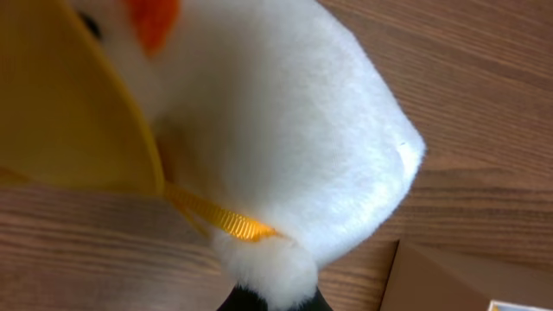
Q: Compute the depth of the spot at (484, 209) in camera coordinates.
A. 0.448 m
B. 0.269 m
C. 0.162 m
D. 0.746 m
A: B
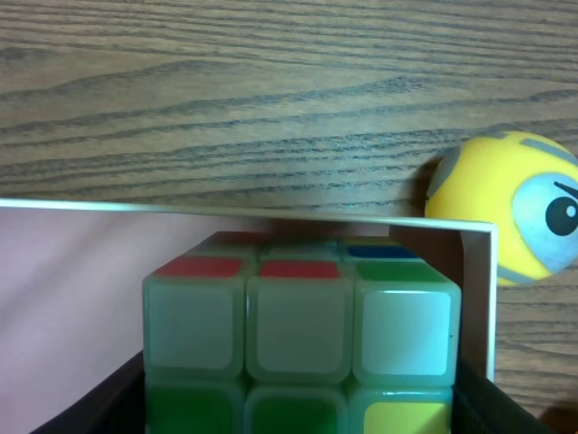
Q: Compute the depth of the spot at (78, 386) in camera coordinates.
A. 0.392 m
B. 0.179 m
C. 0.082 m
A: B
